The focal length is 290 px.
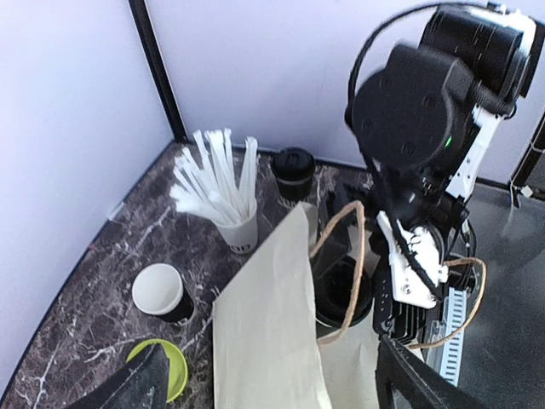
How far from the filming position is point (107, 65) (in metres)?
0.599

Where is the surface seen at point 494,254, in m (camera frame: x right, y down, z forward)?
(0.492, 0.105, 0.489)

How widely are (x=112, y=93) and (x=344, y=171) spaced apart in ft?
2.042

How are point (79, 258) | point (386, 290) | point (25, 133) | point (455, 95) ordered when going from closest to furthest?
1. point (455, 95)
2. point (386, 290)
3. point (25, 133)
4. point (79, 258)

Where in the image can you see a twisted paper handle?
(359, 252)

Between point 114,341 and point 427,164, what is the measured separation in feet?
1.934

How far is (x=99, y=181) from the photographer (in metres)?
0.665

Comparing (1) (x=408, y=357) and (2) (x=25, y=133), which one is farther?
(2) (x=25, y=133)

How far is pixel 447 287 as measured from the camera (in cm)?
47.1

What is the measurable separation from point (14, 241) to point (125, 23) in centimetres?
59.7

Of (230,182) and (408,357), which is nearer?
(408,357)

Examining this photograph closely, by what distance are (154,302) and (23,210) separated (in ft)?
1.192

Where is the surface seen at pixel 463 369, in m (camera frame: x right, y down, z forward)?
(0.339, 0.279, 0.364)

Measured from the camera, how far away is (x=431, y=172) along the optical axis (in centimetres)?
19.0

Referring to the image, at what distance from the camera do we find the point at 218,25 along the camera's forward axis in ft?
2.001

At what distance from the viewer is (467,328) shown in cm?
41.0

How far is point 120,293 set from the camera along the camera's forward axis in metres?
0.550

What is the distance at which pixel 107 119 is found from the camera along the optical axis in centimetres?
64.8
